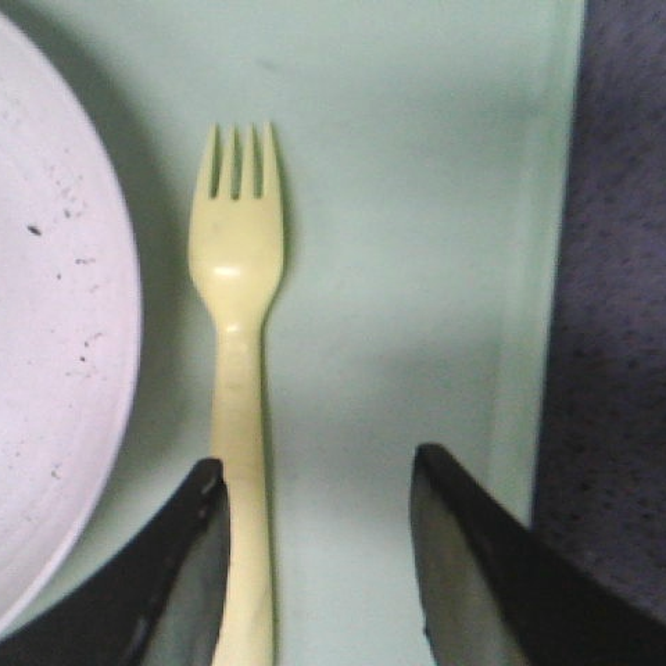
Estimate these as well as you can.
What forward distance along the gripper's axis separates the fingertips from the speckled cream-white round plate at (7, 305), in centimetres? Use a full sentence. The approach-axis offset between the TCP and the speckled cream-white round plate at (7, 305) is 8.1 centimetres.
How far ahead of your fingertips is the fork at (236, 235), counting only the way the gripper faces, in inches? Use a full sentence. Ignoring sideways offset, the fork at (236, 235) is ahead of the fingertips along the gripper's pointing direction by 3.2 inches.
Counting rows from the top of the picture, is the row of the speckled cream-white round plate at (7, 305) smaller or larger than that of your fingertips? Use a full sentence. The row number is smaller for the speckled cream-white round plate at (7, 305).
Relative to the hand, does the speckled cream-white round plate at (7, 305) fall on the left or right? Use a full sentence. Relative to the gripper, the speckled cream-white round plate at (7, 305) is on the left.
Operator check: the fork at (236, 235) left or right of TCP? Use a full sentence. Aligning the TCP with the fork at (236, 235) requires a shift to the left.
